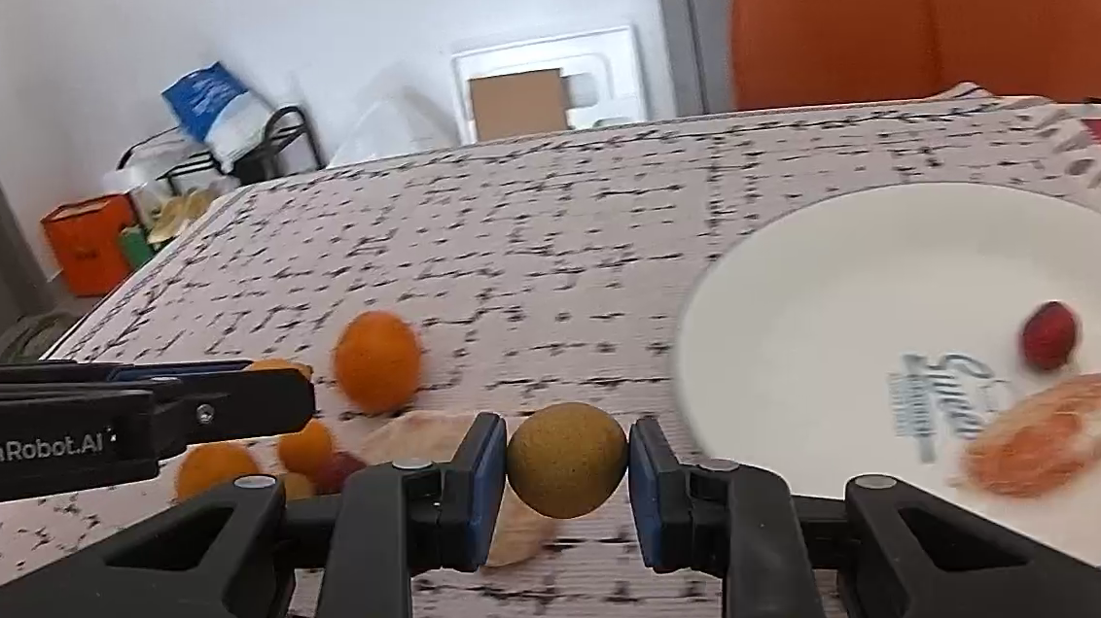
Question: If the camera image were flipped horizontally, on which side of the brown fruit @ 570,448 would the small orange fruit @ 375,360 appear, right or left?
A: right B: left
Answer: A: right

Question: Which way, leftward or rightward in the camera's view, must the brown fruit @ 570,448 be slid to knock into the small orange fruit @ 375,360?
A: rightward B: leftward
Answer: B: leftward

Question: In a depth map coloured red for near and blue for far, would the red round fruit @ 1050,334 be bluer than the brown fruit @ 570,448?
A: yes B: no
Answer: A: yes

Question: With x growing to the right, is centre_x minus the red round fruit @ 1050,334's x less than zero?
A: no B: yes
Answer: B: yes

